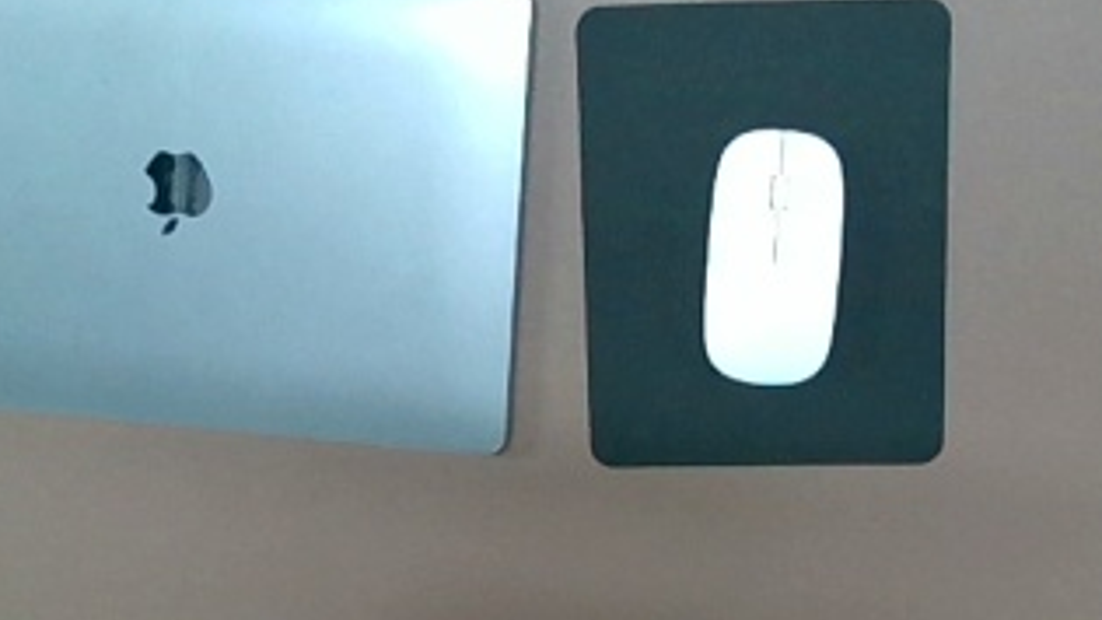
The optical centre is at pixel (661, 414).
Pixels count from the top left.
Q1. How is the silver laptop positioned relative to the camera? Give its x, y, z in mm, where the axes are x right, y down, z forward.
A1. -205, -100, 607

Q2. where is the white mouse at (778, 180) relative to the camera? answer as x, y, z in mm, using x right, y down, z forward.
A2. 52, -104, 604

